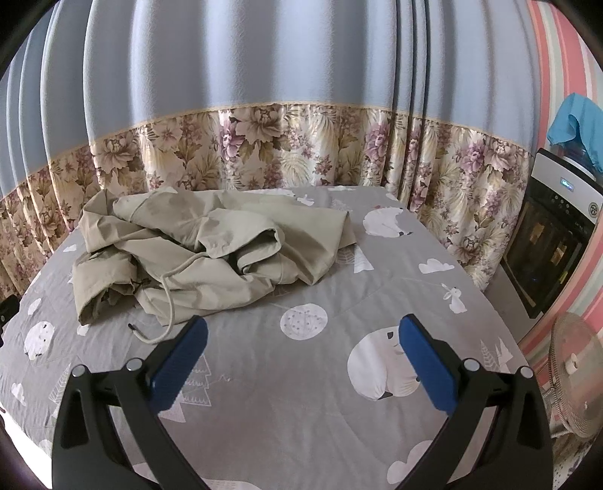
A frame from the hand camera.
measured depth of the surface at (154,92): 42.6 centimeters
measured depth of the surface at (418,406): 20.0 centimeters
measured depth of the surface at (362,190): 63.9 centimeters
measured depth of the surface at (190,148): 60.7 centimeters
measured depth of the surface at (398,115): 54.8 centimeters
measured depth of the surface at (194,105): 53.5 centimeters
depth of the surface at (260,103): 56.0 centimeters
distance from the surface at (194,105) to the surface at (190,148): 13.7 centimeters
